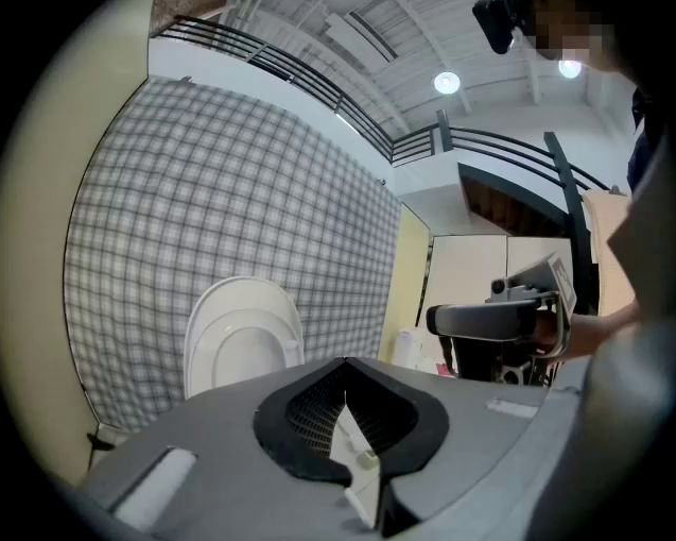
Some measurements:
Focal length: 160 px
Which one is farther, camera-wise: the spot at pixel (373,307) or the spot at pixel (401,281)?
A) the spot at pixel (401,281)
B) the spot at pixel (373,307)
A)
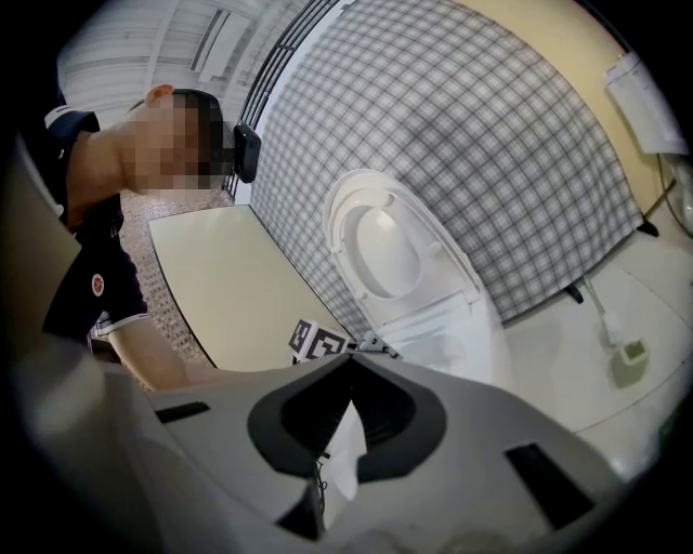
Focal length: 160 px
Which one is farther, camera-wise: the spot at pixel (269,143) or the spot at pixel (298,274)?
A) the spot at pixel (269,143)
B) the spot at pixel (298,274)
B)
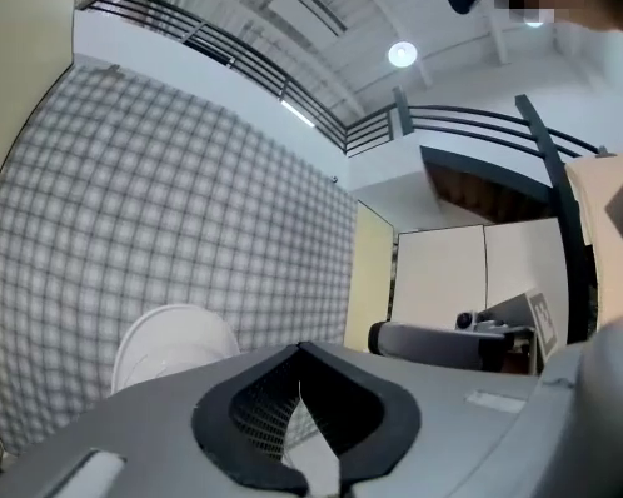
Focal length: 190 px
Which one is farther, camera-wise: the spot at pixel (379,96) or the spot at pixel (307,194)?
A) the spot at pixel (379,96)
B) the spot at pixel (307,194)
A)
